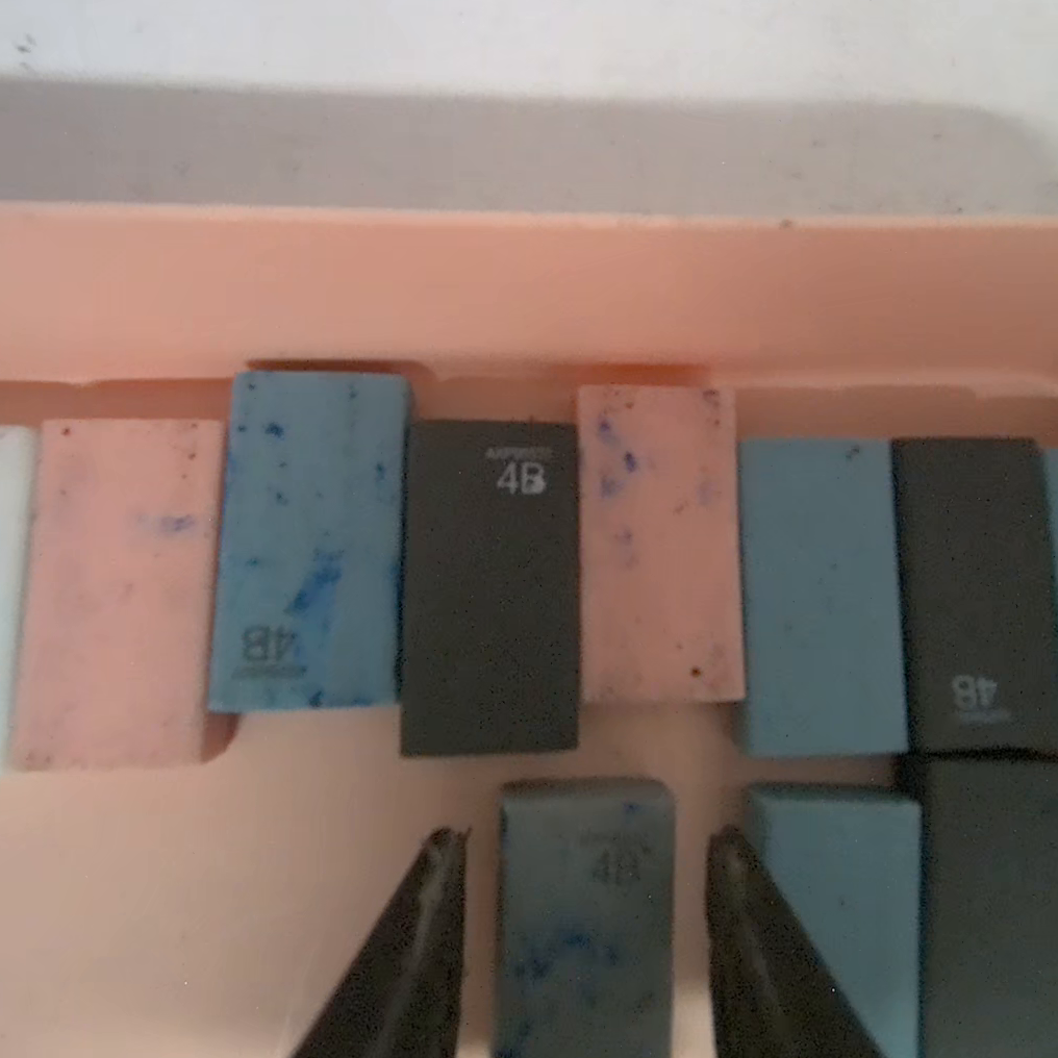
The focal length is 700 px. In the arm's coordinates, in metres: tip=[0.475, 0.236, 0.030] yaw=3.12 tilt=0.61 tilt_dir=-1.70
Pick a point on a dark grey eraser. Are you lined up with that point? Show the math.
Dark grey eraser: at (587, 932)
Spot straight below the gripper: (591, 867)
Error right in the image ≈ -0.001 m
Error up in the image ≈ -0.006 m
Image right, in the arm's axes = (cos(yaw), sin(yaw)) = (cos(3.12), sin(3.12)) = (-1.000, 0.022)
Image up, in the arm's axes = (-sin(yaw), cos(yaw)) = (-0.022, -1.000)
Move = error right · image right + error up · image up = -0.001 · (-1.000, 0.022) + (-0.006) · (-0.022, -1.000) = (0.001, 0.006) m
Target = tip + move = (0.475, 0.236) + (0.001, 0.006) = (0.476, 0.242) m
Length of the move = √(0.001² + 0.006²) = 0.006 m
Lined up (within 0.02 m)? 0.006 < 0.02, so yes
